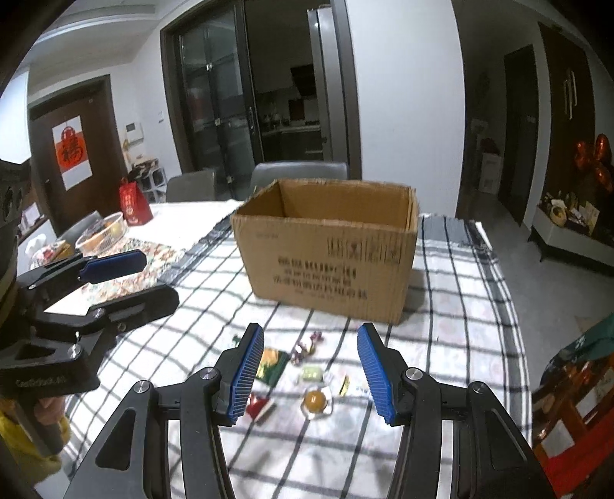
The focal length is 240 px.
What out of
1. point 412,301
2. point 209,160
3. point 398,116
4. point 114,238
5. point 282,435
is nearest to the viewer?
point 282,435

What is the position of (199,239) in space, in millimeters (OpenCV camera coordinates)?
(-302, -68, 591)

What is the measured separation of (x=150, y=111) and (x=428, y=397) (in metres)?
2.54

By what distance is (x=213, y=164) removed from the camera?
1.78m

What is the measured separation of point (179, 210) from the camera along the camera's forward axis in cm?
82.9

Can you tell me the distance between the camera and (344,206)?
0.38m

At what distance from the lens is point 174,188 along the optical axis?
938 mm

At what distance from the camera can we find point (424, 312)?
319 mm

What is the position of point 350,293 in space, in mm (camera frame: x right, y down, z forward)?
(51, 38, 297)

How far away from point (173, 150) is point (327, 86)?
141.3cm

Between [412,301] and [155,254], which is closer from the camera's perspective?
[412,301]

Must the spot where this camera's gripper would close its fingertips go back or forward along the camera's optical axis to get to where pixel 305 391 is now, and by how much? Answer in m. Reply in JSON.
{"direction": "forward", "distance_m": 0.118}

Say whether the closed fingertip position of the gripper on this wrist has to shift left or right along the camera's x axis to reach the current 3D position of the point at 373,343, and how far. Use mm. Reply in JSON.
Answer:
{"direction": "right", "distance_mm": 27}

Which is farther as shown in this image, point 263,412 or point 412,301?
point 412,301

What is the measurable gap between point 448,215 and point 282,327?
1.32m

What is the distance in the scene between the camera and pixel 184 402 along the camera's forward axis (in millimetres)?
61

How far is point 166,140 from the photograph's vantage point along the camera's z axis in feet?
5.33

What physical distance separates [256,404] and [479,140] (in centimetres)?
373.5

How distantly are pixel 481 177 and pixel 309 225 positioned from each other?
11.168 feet

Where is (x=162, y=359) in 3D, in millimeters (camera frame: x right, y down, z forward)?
(-226, 146, 288)

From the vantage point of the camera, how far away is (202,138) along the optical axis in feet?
5.43

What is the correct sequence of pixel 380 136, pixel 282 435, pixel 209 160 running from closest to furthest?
pixel 282 435 → pixel 380 136 → pixel 209 160

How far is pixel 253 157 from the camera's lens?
5.323 ft

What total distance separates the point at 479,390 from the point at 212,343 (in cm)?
33.2

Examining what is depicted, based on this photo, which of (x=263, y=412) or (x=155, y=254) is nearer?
(x=263, y=412)

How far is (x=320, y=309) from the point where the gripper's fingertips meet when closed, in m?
0.21

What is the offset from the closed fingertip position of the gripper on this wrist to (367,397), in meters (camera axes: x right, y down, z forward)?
(0.062, 0.110, 0.097)
